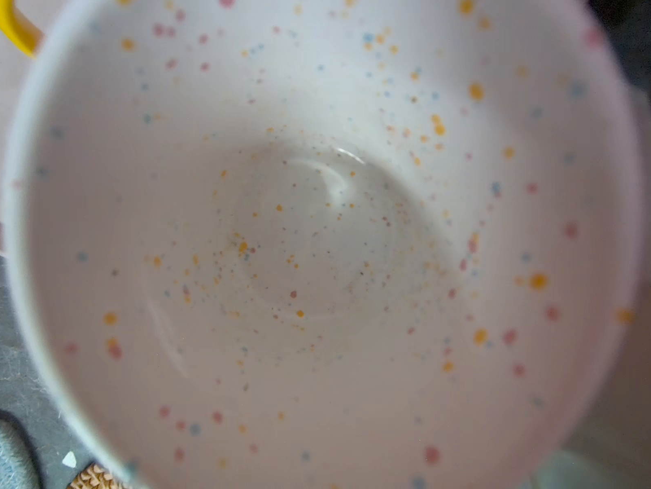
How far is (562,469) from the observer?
12.9 centimetres

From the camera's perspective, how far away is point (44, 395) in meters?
0.14

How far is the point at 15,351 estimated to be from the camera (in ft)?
0.48

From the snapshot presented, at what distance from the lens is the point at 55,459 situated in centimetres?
14.5

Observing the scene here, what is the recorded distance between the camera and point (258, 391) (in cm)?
6.8

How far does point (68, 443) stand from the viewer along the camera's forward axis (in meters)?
0.14

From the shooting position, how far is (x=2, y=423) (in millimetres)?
143

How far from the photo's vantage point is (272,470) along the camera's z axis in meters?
0.05
